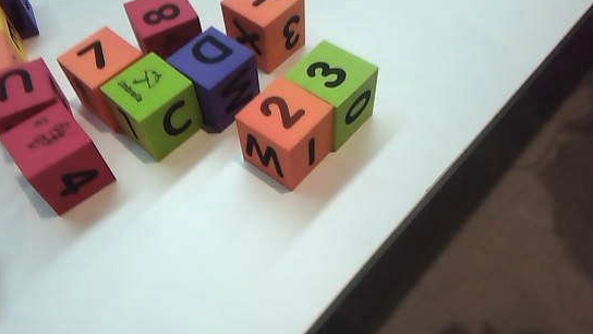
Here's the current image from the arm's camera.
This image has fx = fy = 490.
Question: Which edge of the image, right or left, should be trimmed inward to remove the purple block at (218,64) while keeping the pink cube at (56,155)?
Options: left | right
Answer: right

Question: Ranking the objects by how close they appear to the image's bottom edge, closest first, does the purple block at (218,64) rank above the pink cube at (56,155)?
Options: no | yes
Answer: no

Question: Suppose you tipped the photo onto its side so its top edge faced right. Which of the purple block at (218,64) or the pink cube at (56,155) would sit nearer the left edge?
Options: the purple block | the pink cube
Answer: the pink cube

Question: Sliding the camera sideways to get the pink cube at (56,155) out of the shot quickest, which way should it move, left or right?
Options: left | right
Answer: right

